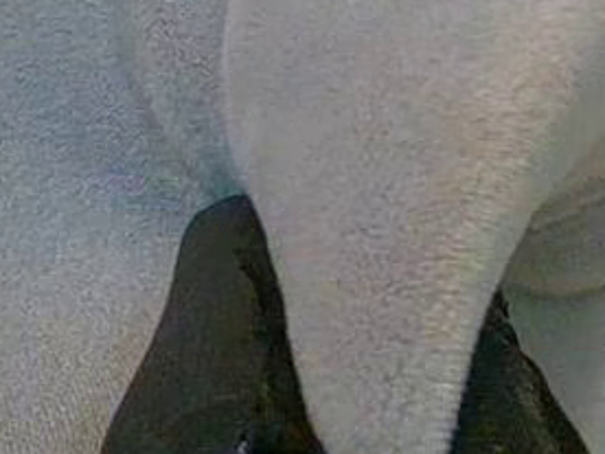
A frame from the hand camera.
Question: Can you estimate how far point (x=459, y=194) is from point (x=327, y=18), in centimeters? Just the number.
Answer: 1.9

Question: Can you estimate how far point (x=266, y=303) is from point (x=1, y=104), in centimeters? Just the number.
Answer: 5.4

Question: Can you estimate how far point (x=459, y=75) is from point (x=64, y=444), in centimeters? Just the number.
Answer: 5.6

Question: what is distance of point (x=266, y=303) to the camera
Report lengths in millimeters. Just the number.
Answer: 67

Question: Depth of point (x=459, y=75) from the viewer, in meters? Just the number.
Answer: 0.064

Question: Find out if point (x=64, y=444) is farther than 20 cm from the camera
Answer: no

